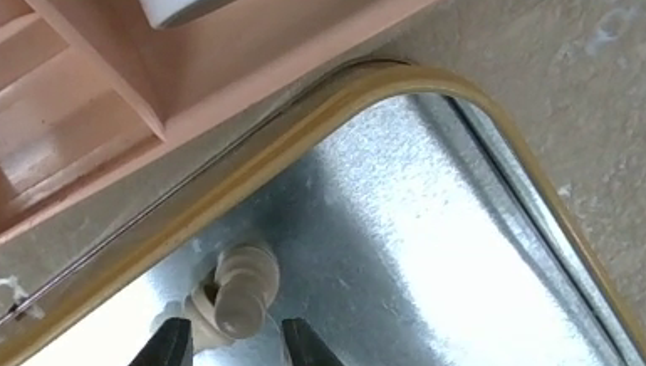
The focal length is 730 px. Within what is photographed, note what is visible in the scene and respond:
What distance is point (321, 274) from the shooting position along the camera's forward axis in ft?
0.610

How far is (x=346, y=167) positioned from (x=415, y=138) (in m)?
0.018

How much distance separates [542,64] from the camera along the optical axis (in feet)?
0.586

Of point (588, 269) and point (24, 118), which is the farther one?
point (588, 269)

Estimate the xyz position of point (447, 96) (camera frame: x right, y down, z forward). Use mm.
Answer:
(28, -19, 175)

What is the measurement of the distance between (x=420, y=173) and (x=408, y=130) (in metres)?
0.011

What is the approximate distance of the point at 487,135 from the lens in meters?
0.180

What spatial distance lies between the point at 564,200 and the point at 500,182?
1.7 cm

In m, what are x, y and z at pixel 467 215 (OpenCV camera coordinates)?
(0.035, 0.009, 0.185)

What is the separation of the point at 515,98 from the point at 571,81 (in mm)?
13

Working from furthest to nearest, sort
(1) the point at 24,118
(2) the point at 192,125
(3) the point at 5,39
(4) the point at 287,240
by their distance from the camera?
(4) the point at 287,240, (1) the point at 24,118, (2) the point at 192,125, (3) the point at 5,39

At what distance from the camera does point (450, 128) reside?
180 millimetres

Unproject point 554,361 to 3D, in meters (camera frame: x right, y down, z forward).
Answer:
(0.060, 0.047, 0.194)

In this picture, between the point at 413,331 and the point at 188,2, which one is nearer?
the point at 188,2

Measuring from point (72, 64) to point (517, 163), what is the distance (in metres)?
0.107

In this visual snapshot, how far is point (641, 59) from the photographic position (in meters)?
0.179

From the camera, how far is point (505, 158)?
7.15 inches

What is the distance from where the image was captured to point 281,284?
18.6cm

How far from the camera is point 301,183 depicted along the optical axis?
0.593 ft

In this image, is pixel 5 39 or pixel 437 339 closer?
pixel 5 39

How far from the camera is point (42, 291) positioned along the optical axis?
0.604 ft

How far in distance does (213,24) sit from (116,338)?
90 millimetres

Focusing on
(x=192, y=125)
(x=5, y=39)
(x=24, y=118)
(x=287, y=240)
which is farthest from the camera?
(x=287, y=240)
